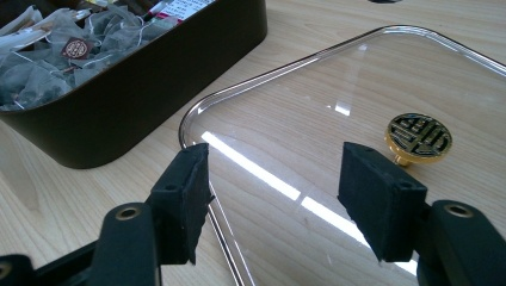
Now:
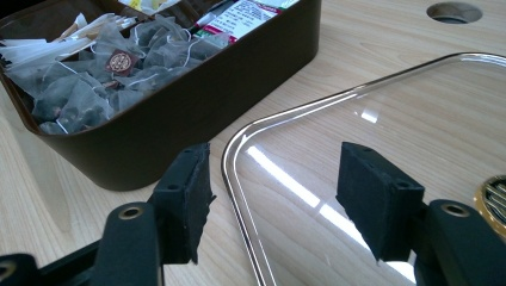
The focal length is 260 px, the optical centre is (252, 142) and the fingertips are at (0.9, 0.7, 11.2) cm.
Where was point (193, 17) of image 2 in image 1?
[147, 6]
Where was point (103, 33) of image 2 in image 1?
[57, 24]
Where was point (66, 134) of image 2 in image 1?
[22, 109]
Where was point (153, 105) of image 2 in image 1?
[109, 80]
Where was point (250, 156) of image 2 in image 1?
[205, 126]
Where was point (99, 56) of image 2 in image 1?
[55, 45]
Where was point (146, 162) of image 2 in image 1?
[107, 137]
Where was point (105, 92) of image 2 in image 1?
[63, 75]
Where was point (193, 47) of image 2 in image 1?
[145, 30]
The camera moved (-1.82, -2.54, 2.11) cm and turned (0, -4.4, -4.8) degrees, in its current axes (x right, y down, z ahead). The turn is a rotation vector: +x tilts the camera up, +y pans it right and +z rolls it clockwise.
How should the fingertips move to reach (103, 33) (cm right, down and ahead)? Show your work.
Same point in image 1: (57, 24)
Lens distortion: small, but the point shifts too little to triangulate reliably
Depth ≈ 21.4 cm
Right of the camera ≈ -12.4 cm
Down from the camera ≈ -9.1 cm
From the fingertips = (right, down, depth) - fingertips = (-12.4, -9.1, 21.4) - (0.9, 0.7, 11.2) = (-13.3, -9.8, 10.2) cm
Between the fingers? no
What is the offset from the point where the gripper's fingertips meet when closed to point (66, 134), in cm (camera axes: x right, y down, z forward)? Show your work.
Same point in image 1: (22, 109)
Lens distortion: small
Without the rotation = (22, 109) rotated by (0, 4.4, 4.8) degrees = (59, 94)
Shift in y = 94 - 134 = -40 px
Pixels from centre = 94 - 142 = -48 px
Depth = (focal length * move down - pixels from centre * move ahead) / shift = (260 * (-2.54) - (-48) * 2.11) / (-40) = (-660.4 - (-101.28)) / (-40) = -559.12 / (-40) = 14.0 cm
Right of the camera = (x - centre x) * depth / focal length = (66 - 252) * 14.0 / 260 = -10.0 cm
Down from the camera = (y - centre y) * depth / focal length = (134 - 142) * 14.0 / 260 = -0.4 cm
From the fingertips = (right, down, depth) - fingertips = (-10.0, -0.4, 14.0) - (0.9, 0.7, 11.2) = (-10.9, -1.1, 2.8) cm
Between the fingers? no
